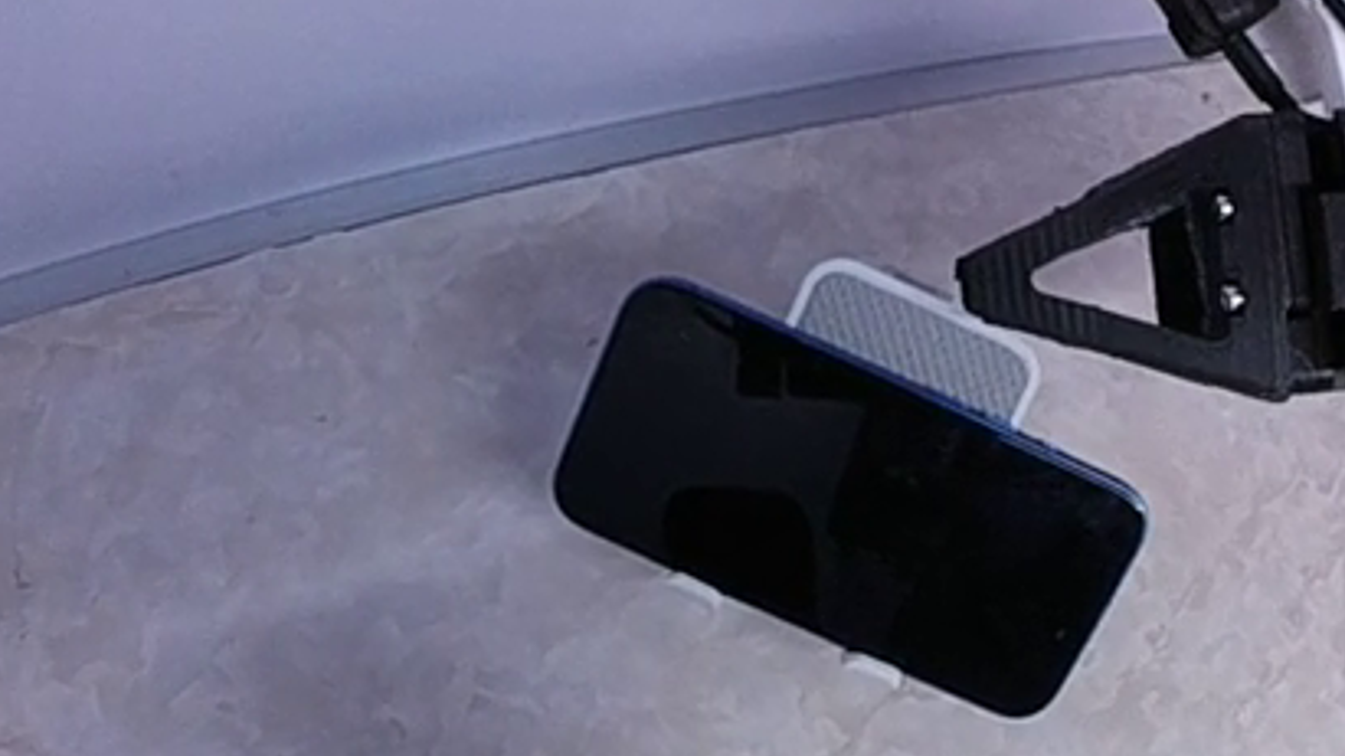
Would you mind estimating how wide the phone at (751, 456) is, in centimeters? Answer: 6.9 centimeters
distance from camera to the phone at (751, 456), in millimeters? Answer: 290 millimeters
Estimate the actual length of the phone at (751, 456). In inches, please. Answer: 5.7 inches
